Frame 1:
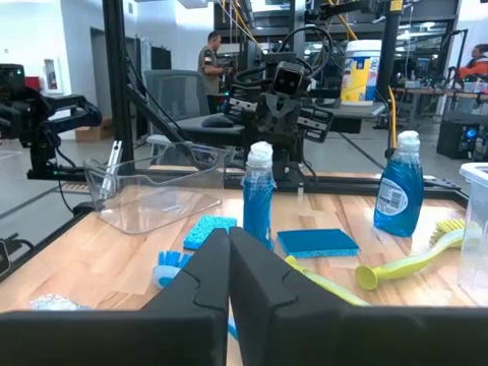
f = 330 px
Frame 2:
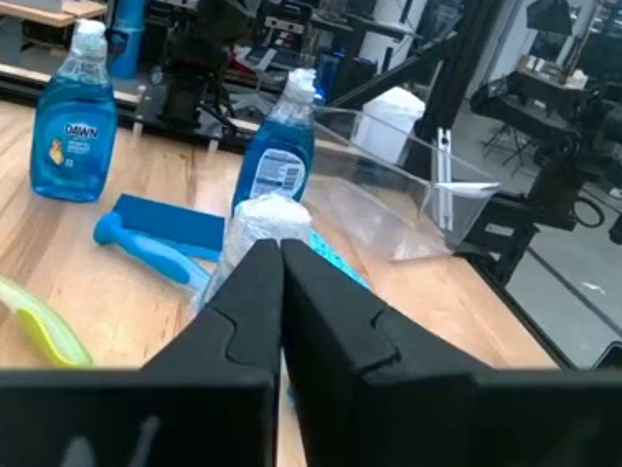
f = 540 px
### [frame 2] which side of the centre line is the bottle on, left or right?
left

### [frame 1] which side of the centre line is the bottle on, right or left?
right

